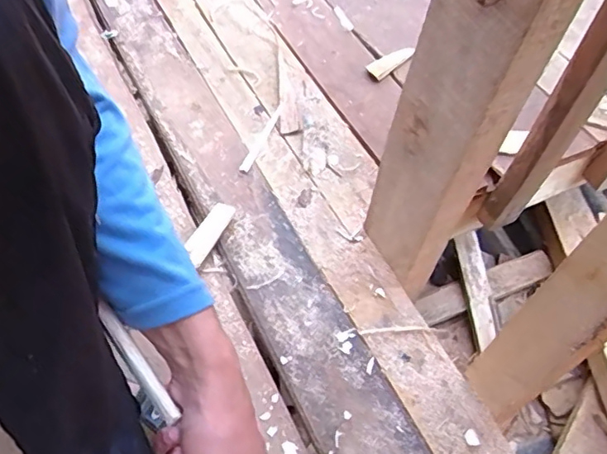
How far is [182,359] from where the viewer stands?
365mm

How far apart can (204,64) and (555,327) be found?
2.000 feet

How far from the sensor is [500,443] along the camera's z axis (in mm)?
522

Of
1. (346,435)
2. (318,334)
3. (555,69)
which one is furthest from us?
(555,69)

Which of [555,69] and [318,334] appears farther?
[555,69]

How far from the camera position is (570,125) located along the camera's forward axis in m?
0.63

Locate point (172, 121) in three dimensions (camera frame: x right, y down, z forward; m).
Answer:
(-0.173, -0.139, 0.741)

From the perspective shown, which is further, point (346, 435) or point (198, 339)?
point (346, 435)

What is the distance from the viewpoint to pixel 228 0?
3.009ft

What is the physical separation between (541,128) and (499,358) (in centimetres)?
27.5

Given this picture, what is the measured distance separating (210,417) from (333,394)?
0.689 feet

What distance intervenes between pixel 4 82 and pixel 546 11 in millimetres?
317

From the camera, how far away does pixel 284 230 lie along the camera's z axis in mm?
649

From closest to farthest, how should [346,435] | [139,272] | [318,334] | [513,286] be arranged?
1. [139,272]
2. [346,435]
3. [318,334]
4. [513,286]

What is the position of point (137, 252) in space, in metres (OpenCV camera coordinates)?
(-0.104, 0.016, 0.353)

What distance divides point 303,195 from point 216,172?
11.2cm

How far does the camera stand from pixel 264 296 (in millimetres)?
595

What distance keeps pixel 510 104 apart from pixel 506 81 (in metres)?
0.03

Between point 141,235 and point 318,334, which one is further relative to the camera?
point 318,334

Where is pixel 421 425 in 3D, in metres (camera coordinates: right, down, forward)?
(0.111, 0.188, 0.530)

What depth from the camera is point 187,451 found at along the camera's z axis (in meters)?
0.35

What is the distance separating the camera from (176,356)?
367 millimetres

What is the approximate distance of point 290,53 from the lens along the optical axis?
0.85 m
